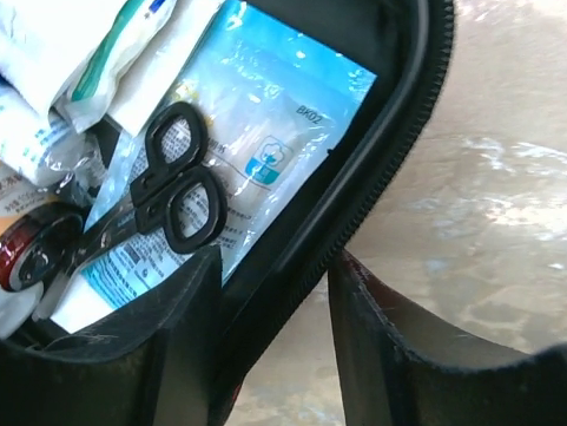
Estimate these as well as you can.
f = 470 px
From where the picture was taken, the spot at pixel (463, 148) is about 18.1 cm away.
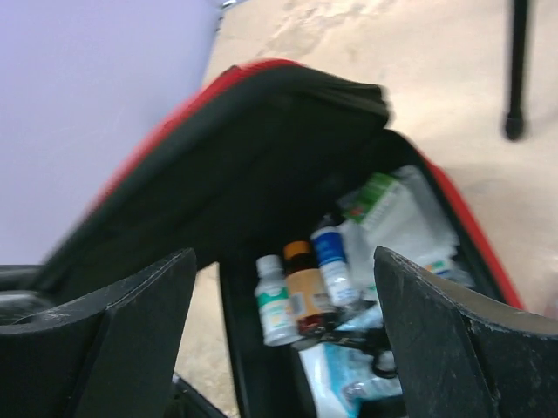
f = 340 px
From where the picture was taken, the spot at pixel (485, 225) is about 30.1 cm away.
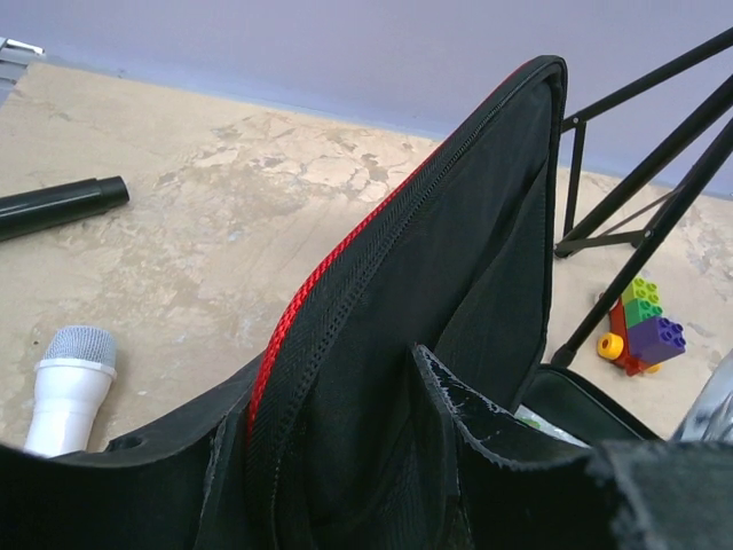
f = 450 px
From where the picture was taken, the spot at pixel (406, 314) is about 13.3 cm away.
